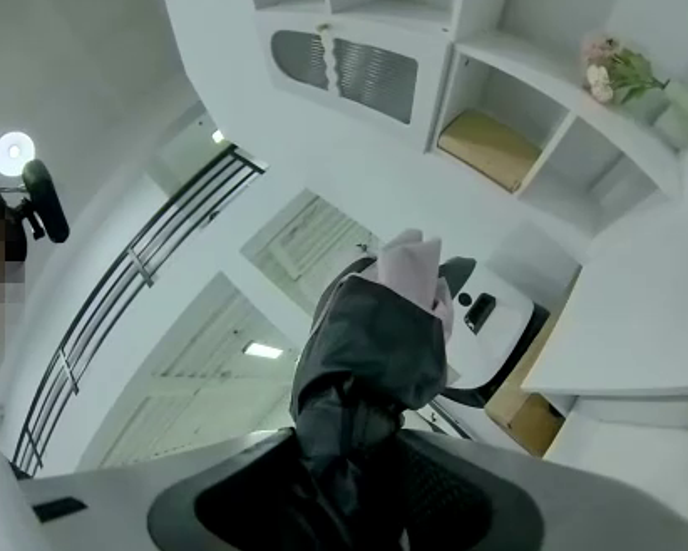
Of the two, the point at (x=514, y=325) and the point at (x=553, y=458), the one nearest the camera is the point at (x=553, y=458).
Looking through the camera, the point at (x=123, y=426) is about 204.7 cm away.
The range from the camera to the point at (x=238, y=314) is 286.3 cm.
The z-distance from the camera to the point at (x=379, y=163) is 133.6 cm.
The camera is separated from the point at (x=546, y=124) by 57.5 cm.
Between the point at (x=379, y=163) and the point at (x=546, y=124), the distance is 87.2 cm.
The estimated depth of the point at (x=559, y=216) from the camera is 56.9 cm.
